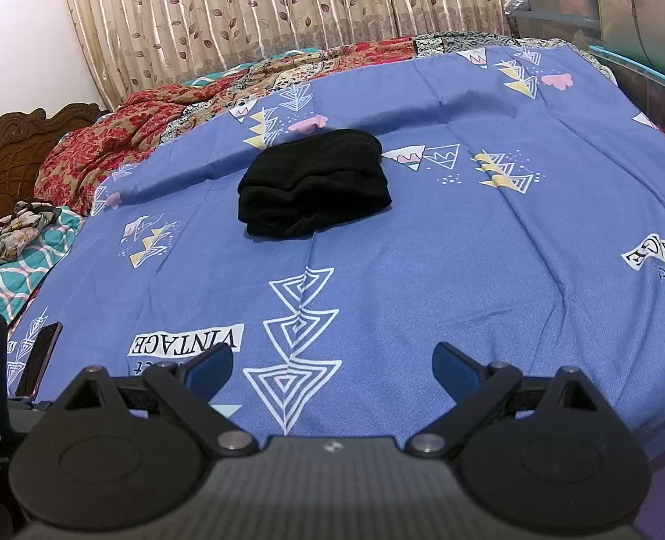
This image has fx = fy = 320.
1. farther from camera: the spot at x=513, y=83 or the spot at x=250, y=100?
spot at x=250, y=100
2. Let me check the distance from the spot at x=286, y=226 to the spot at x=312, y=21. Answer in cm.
116
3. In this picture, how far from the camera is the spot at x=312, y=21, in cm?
107
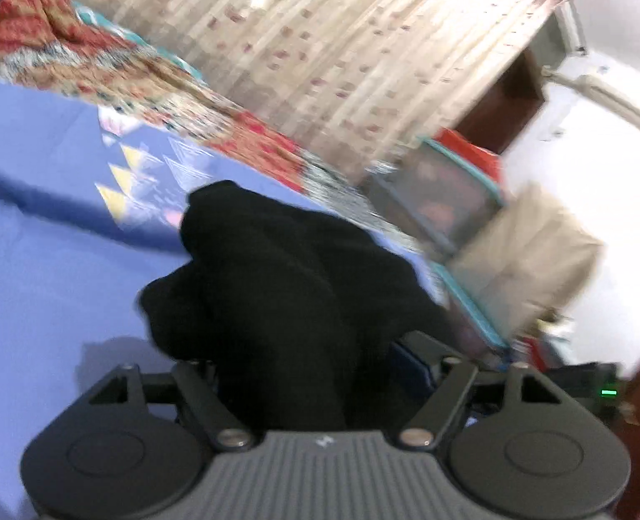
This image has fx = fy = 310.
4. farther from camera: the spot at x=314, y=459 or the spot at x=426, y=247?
spot at x=426, y=247
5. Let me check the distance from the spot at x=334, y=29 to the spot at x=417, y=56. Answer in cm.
40
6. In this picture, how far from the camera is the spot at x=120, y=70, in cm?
49
